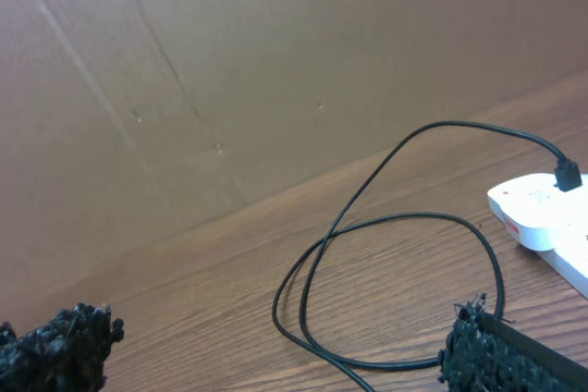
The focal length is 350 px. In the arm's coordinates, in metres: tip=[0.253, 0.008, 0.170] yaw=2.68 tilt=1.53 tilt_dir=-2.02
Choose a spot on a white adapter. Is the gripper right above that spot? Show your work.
White adapter: at (571, 224)
Going straight down, the gripper lands: below the image
Offset right in the image ≈ 0.166 m
Offset up in the image ≈ 0.153 m
Image right, in the arm's axes = (cos(yaw), sin(yaw)) = (cos(2.68), sin(2.68)) = (-0.895, 0.445)
Image up, in the arm's axes = (-sin(yaw), cos(yaw)) = (-0.445, -0.895)
Move = offset right × image right + offset up × image up = 0.166 × (-0.895, 0.445) + 0.153 × (-0.445, -0.895) = (-0.217, -0.063) m
New position = tip + move = (0.253, 0.008) + (-0.217, -0.063) = (0.036, -0.055) m
Distance to move = √((-0.217)² + (-0.063)²) = 0.226 m
Lined up (within 0.02 m)? 0.226 ≥ 0.02, so no
